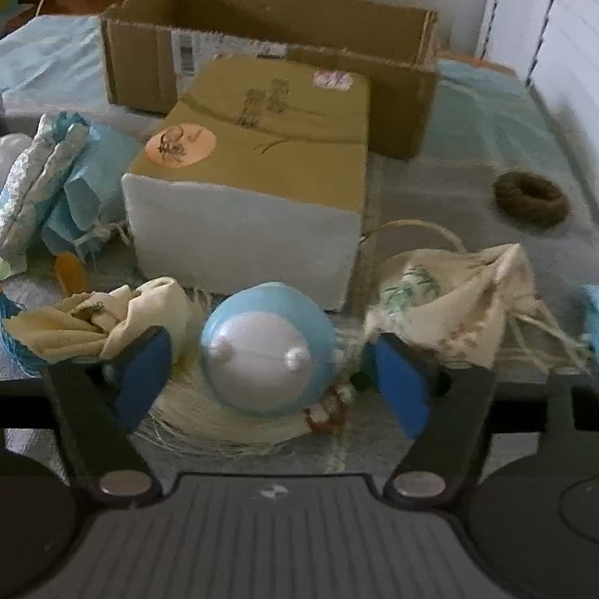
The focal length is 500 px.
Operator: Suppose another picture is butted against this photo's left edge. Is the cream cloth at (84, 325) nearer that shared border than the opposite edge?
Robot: yes
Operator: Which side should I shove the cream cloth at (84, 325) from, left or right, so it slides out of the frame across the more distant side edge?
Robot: left
